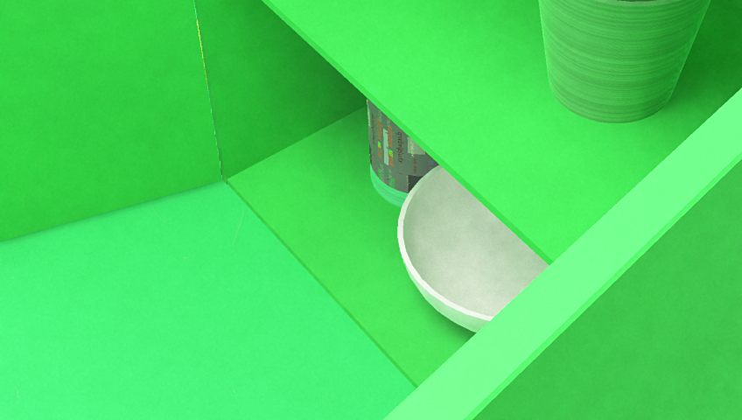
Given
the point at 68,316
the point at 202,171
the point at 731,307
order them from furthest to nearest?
the point at 202,171
the point at 68,316
the point at 731,307

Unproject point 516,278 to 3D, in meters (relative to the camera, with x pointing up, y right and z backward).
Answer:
(-0.041, 0.087, -0.820)

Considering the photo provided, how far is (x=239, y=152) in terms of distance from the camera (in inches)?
34.61

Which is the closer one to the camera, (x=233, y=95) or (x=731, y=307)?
(x=731, y=307)

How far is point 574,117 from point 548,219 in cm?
6.4

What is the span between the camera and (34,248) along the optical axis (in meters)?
0.860

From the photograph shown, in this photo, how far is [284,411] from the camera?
0.773 m

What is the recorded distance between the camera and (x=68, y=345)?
80.8 cm

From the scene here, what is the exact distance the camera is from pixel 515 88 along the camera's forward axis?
0.647m

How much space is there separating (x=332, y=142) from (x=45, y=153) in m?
0.189

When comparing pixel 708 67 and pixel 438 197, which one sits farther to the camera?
pixel 438 197

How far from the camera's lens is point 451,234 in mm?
834

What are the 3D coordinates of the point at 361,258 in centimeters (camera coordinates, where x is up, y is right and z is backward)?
(-3.0, -0.6, -84.0)

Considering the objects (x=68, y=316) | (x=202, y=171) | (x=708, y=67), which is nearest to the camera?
(x=708, y=67)

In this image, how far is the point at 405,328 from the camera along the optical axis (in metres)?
0.803

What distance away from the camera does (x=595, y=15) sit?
0.573m

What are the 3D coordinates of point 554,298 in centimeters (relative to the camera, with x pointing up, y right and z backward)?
(-2.0, 4.1, -31.1)

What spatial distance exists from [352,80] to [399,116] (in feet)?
0.118

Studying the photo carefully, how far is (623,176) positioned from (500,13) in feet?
0.399

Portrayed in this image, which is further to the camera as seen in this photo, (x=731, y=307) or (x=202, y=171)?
(x=202, y=171)

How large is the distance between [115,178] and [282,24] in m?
0.142

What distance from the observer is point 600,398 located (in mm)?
353

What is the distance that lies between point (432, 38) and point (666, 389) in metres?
0.312
